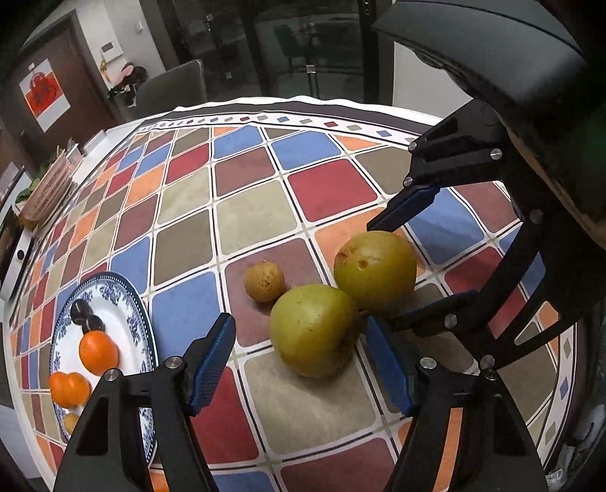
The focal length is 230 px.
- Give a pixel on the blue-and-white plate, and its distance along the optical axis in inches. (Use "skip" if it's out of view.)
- x=117, y=302, 7 inches
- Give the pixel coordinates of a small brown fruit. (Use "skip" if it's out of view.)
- x=264, y=282
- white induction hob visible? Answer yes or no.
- no
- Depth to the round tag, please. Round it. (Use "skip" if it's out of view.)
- skip
